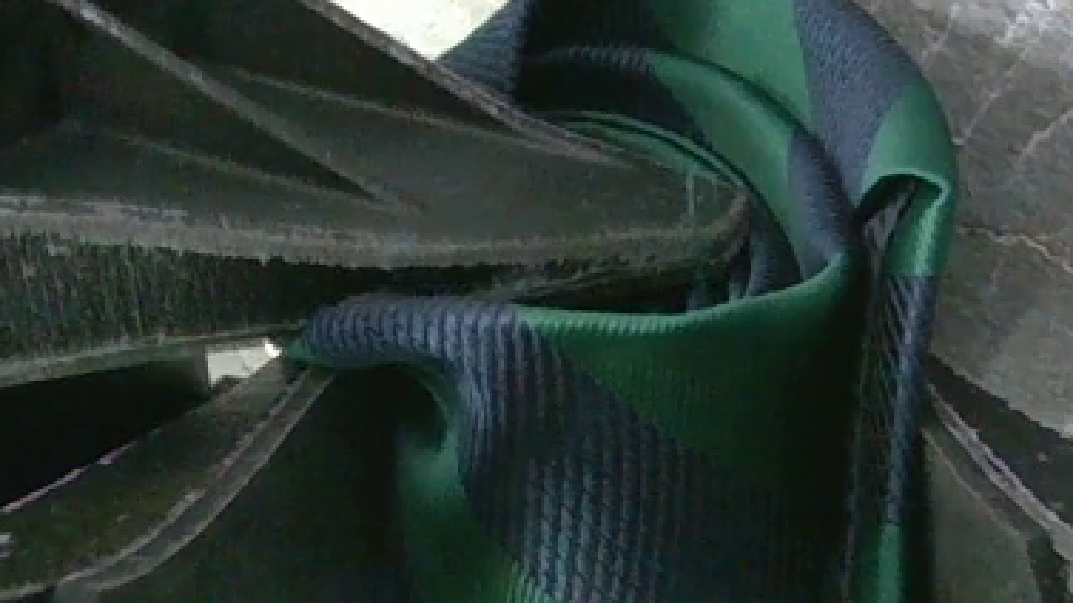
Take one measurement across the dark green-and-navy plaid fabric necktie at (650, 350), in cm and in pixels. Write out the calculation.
True span ~ 5.7 cm
Edge pixels: (307, 331), (920, 366)
Span in the image = sqrt((920 - 307)**2 + (366 - 331)**2) = 614 px
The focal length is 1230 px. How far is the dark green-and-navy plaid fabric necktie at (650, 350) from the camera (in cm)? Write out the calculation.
Distance = focal length * true span / span in the image = 1230 * 5.7 / 614 = 11.4 cm
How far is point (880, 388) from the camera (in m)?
0.12
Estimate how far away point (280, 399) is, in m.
0.11
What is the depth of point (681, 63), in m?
0.15
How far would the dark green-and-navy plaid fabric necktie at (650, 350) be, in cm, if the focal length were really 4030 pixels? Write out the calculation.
Distance = focal length * true span / span in the image = 4030 * 5.7 / 614 = 37.4 cm
